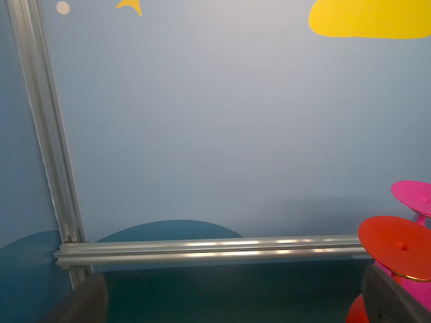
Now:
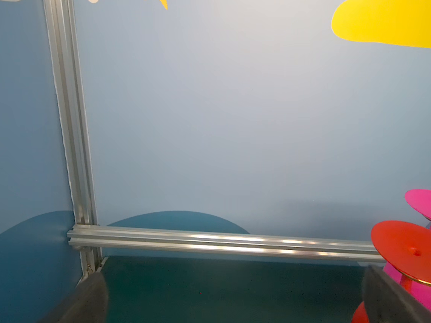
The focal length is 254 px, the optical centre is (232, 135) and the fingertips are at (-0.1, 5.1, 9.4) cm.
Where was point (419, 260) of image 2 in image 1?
[406, 256]
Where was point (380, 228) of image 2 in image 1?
[367, 225]
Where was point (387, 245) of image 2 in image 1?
[374, 242]
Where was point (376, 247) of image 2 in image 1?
[364, 245]
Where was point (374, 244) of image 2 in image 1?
[362, 242]
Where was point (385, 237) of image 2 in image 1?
[372, 235]
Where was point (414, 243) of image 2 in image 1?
[401, 238]
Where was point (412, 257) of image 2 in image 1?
[399, 253]
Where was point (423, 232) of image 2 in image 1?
[409, 226]
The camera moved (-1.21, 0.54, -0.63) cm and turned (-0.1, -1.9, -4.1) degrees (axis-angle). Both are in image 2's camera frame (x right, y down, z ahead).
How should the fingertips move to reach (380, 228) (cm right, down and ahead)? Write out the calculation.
In image 1: (367, 225)
Lens distortion: small
Without the rotation = (367, 225) rotated by (0.1, 1.9, 4.1) degrees = (371, 236)
Shift in x = 371 - 380 = -9 px, too small to triangulate
Depth: about 24.9 cm
Right of the camera: about 14.6 cm
Down from the camera: about 8.4 cm
From the fingertips = (right, down, depth) - fingertips = (14.6, 8.4, 24.9) - (-0.1, 5.1, 9.4) = (14.7, 3.3, 15.5) cm
Would the fingertips close on that exact spot? no
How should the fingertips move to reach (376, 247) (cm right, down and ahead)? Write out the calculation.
In image 1: (364, 245)
Lens distortion: small, but non-square pixels can throw off triangulation
Depth: about 22.6 cm
Right of the camera: about 12.8 cm
Down from the camera: about 9.2 cm
From the fingertips = (right, down, depth) - fingertips = (12.8, 9.2, 22.6) - (-0.1, 5.1, 9.4) = (12.9, 4.1, 13.2) cm
Would the fingertips close on that exact spot? no
